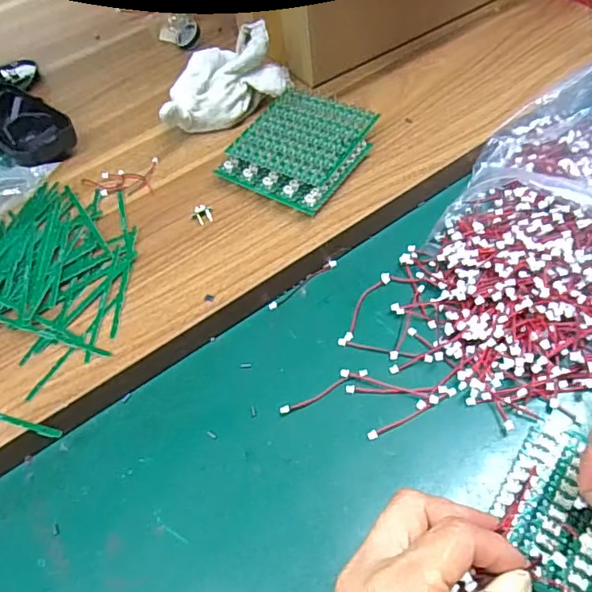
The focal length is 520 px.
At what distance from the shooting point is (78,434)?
313 mm

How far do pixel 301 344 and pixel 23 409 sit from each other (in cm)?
16.7

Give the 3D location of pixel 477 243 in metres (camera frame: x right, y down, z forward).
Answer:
(0.116, -0.034, 0.332)

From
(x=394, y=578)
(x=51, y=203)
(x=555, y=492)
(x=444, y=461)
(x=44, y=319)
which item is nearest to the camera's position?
(x=394, y=578)

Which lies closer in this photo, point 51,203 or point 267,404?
point 267,404

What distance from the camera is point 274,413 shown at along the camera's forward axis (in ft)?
1.01

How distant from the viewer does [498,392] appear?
0.30 metres

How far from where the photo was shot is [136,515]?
0.28 metres

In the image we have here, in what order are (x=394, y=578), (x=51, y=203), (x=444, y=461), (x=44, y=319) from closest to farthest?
(x=394, y=578) < (x=444, y=461) < (x=44, y=319) < (x=51, y=203)

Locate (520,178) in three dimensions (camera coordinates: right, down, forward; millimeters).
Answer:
(157, -82, 365)

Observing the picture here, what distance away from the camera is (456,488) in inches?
10.97

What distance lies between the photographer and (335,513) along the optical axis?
10.85 inches

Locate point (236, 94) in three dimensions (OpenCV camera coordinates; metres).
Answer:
(-0.046, -0.158, 0.406)

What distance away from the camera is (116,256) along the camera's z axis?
13.80 inches

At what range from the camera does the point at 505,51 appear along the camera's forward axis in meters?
0.46

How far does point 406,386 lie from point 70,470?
20.3 cm

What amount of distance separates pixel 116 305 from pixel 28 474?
0.358 feet

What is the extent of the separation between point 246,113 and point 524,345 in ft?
0.90

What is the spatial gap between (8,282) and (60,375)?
83mm

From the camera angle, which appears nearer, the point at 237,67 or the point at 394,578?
the point at 394,578

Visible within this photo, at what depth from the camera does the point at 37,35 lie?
1.779 feet

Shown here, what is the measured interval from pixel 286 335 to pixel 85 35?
1.341ft

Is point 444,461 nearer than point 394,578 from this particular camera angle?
No
